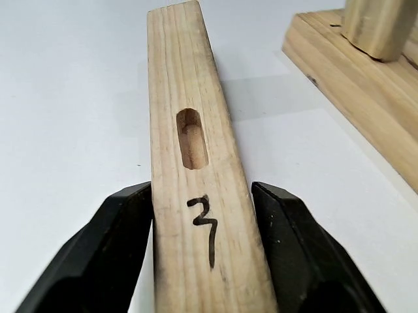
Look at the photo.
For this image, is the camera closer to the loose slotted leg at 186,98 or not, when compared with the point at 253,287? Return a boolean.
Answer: false
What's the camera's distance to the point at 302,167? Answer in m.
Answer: 0.131
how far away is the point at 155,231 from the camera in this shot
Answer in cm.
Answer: 7.8
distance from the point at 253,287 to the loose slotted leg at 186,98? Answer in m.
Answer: 0.094
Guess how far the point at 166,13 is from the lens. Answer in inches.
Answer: 6.0
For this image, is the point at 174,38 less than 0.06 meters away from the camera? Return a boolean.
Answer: false
